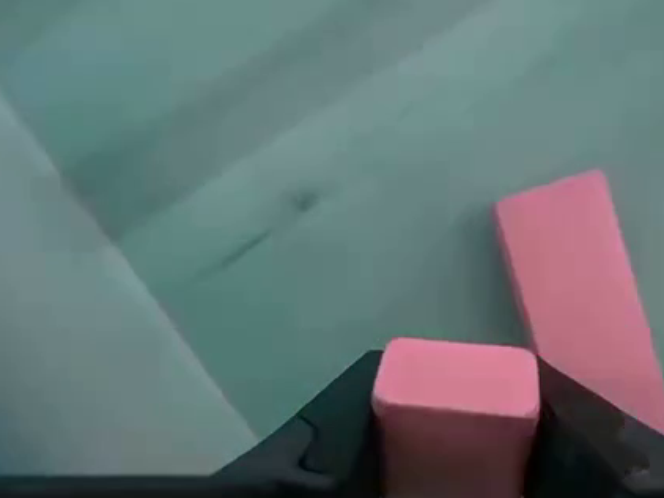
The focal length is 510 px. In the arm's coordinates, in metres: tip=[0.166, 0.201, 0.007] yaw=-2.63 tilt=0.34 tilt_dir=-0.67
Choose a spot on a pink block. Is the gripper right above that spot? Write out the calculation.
Pink block: at (457, 413)
Where the gripper would land: (448, 377)
Error right in the image ≈ 0.003 m
Error up in the image ≈ 0.001 m
Image right, in the arm's axes = (cos(yaw), sin(yaw)) = (cos(-2.63), sin(-2.63)) = (-0.872, -0.490)
Image up, in the arm's axes = (-sin(yaw), cos(yaw)) = (0.490, -0.872)
Move = error right × image right + error up × image up = 0.003 × (-0.872, -0.490) + 0.001 × (0.490, -0.872) = (-0.002, -0.002) m
Target = tip + move = (0.166, 0.201) + (-0.002, -0.002) = (0.164, 0.199) m
Length of the move = √((-0.002)² + (-0.002)²) = 0.003 m
Lined up (within 0.02 m)? 0.003 < 0.02, so yes
